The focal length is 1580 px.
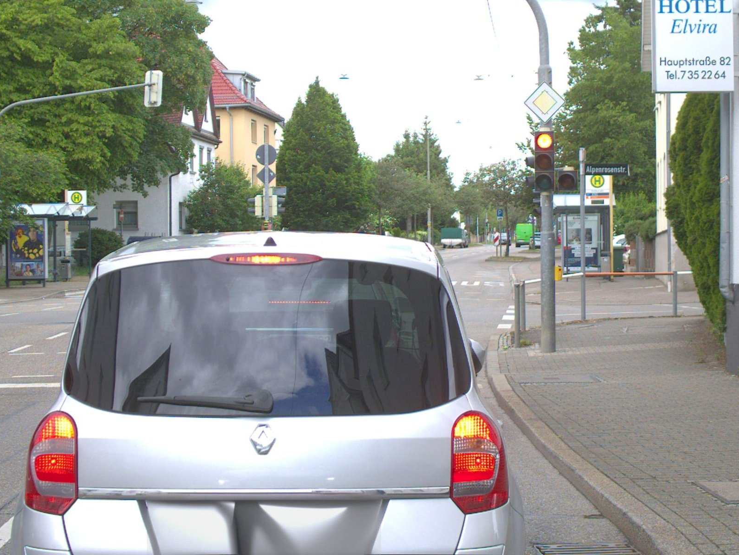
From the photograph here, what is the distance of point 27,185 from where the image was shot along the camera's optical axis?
5001cm

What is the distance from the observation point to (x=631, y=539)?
27.4ft

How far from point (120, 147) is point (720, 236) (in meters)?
47.8

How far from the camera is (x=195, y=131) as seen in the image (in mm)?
68755

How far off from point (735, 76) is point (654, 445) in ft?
19.3

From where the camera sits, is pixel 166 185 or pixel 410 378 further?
pixel 166 185

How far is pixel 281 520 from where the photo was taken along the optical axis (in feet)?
15.7

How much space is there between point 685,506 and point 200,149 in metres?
68.3

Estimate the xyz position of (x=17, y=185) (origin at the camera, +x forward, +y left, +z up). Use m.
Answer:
(50.46, 11.26, 2.91)

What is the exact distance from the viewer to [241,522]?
476 centimetres

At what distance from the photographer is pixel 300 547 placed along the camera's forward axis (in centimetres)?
477

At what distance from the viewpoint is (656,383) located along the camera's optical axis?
16.1 m

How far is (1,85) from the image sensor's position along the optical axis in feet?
199

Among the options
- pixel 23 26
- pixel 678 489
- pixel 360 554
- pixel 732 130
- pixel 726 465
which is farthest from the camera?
pixel 23 26

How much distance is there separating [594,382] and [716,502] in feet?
25.3

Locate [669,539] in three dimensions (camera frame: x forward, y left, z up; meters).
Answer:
(7.85, -1.49, -1.29)

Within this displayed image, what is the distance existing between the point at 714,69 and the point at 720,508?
815cm

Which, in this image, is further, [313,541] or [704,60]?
[704,60]

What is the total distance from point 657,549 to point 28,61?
5746 centimetres

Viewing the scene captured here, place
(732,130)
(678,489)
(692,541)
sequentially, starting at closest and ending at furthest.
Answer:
(692,541) < (678,489) < (732,130)

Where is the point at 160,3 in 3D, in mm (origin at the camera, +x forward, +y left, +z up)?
(67469, 8903, 11603)

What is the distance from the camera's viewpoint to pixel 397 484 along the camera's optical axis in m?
4.76
